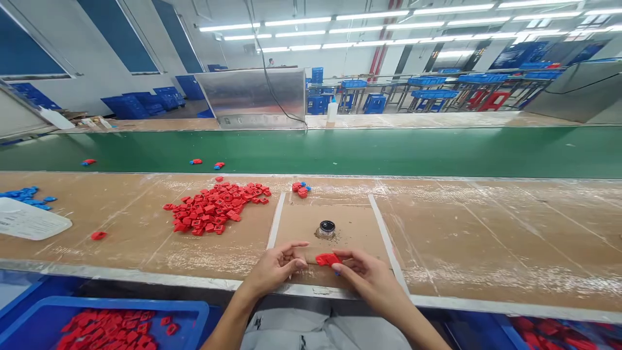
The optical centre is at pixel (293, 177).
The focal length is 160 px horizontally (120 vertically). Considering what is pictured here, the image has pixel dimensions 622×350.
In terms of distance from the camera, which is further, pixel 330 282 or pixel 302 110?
pixel 302 110

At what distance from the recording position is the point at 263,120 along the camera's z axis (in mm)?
1015

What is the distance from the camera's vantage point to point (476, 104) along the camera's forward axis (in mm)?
3815

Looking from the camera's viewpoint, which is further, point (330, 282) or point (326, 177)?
point (326, 177)

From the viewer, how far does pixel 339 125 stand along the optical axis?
110.5cm

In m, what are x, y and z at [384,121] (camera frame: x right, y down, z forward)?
(0.633, -0.516, 1.075)

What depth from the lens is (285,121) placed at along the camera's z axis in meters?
1.004

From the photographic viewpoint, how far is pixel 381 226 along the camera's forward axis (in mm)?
391

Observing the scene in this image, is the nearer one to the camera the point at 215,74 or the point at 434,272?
the point at 434,272

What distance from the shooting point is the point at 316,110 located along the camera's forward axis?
3542mm

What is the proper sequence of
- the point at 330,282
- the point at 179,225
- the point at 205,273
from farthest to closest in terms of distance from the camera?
the point at 179,225 → the point at 205,273 → the point at 330,282

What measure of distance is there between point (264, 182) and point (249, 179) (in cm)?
6.4

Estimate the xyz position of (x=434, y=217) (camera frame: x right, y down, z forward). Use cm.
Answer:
(37.7, 14.0, 41.4)

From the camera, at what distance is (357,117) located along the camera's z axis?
1221 millimetres

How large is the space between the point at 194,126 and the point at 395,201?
4.745 ft

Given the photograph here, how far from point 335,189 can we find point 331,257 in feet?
0.894

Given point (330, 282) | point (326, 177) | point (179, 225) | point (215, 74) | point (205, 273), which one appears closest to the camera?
point (330, 282)

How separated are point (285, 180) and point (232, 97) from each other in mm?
811

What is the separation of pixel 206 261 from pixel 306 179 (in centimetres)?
40.4

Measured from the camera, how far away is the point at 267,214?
1.447ft

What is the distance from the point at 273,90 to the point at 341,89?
3201mm

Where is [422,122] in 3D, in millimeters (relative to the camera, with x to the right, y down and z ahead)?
(882, -504, 1055)

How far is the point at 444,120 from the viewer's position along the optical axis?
1059mm
